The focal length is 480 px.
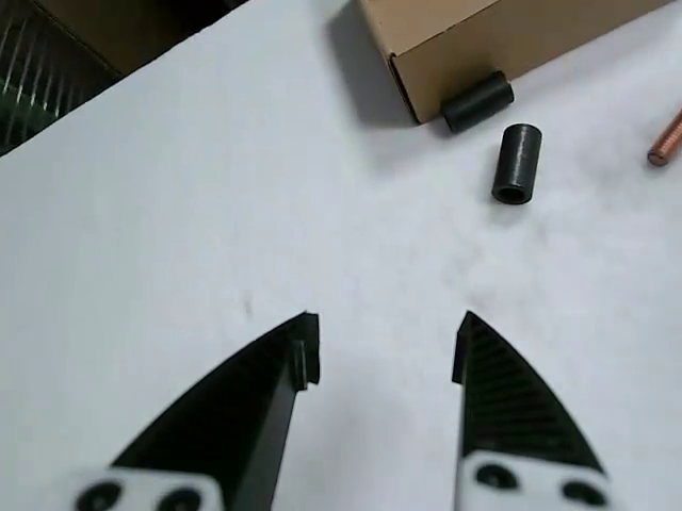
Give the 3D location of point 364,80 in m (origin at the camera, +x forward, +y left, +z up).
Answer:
(0.296, -0.015, 0.108)

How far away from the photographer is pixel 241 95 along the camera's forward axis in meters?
0.340

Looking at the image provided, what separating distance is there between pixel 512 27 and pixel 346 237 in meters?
0.129

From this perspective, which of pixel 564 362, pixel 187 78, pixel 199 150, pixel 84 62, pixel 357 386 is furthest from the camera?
pixel 84 62

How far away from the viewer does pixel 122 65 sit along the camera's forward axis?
106.8 cm

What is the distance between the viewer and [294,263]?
0.255 metres

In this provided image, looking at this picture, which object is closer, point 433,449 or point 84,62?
point 433,449

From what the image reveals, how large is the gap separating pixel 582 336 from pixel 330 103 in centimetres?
19.6

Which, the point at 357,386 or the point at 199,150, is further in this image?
the point at 199,150

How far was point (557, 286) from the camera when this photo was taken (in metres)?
0.196

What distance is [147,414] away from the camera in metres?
0.249

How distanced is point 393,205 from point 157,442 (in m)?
0.181

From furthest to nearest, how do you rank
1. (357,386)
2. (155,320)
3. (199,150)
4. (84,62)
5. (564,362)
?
(84,62), (199,150), (155,320), (357,386), (564,362)

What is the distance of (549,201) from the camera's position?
214 mm

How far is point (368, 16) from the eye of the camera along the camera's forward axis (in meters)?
0.244

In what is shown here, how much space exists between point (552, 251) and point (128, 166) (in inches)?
11.68

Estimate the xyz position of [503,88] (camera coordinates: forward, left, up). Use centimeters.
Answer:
(23.4, -7.9, 8.1)

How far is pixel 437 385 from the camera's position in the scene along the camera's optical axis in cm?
19.8

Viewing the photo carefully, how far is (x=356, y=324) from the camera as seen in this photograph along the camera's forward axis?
8.86 inches

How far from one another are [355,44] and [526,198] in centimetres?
16.8

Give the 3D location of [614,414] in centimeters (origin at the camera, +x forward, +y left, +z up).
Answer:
(17.0, -9.6, -5.6)

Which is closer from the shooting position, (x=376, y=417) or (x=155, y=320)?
(x=376, y=417)

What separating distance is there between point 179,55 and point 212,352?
271mm
